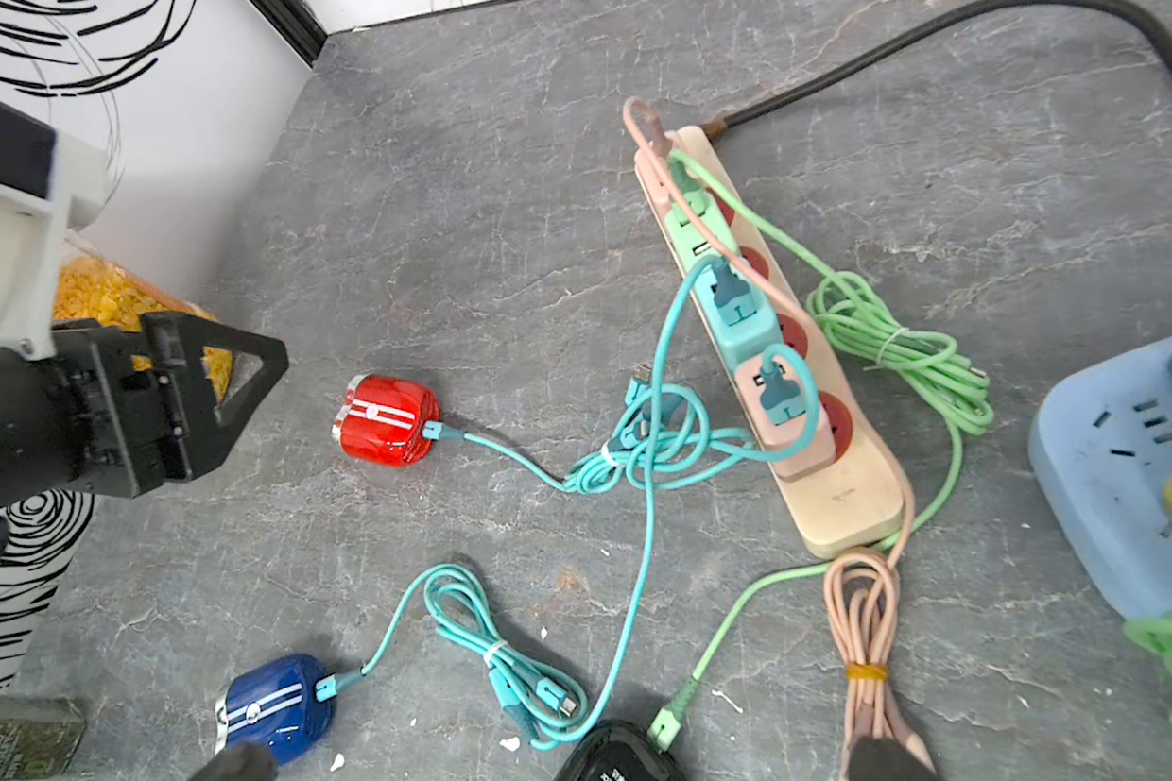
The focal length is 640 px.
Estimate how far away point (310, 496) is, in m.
0.464
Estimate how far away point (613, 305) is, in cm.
40.5
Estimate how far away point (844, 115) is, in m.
0.381
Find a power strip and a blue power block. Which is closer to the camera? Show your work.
Power strip: at (843, 500), depth ≈ 27.8 cm
Blue power block: at (270, 709), depth ≈ 37.1 cm
Compare the depths: 27.8 < 37.1
Answer: power strip
